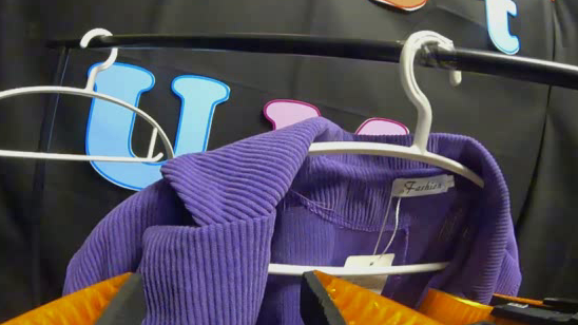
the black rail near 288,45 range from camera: 253 mm
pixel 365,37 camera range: 766 mm
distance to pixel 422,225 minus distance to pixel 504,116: -575 mm
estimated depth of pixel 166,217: 167 mm
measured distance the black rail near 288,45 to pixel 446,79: 715 mm
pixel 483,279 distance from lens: 217 mm
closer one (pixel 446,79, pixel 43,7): pixel 43,7
